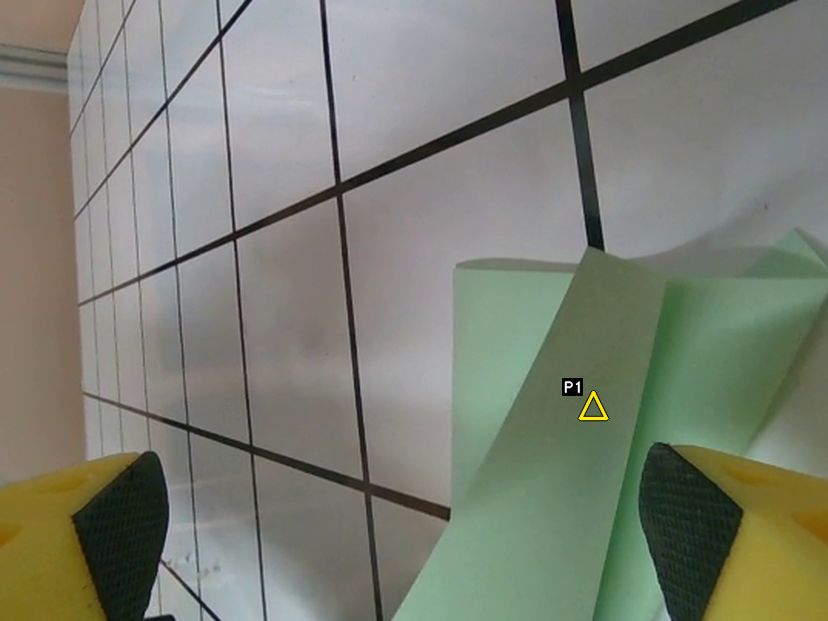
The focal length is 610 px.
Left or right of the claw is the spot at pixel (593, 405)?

right

